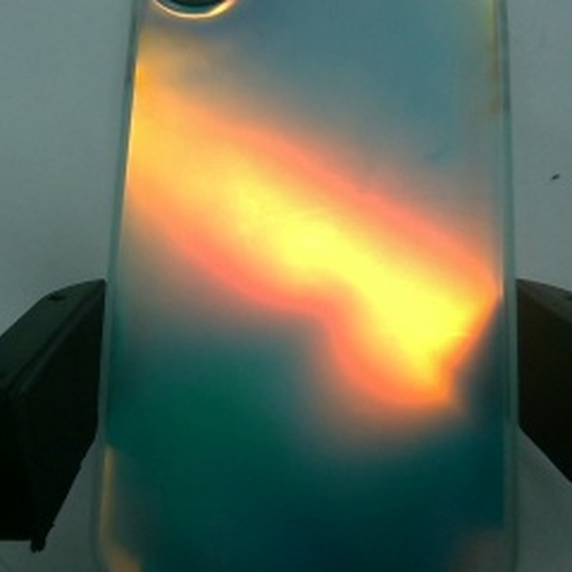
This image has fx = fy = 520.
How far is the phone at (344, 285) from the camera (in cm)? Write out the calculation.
Real size ≈ 6.7 cm
Edge pixels: (108, 285), (513, 285)
Size in pixels = 513 - 108 = 405 px
Depth = focal length × real size / size in pixels = 520 × 6.7 / 405 = 8.6 cm
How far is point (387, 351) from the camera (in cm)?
8.2
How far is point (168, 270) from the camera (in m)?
0.086
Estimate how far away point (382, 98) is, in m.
0.089
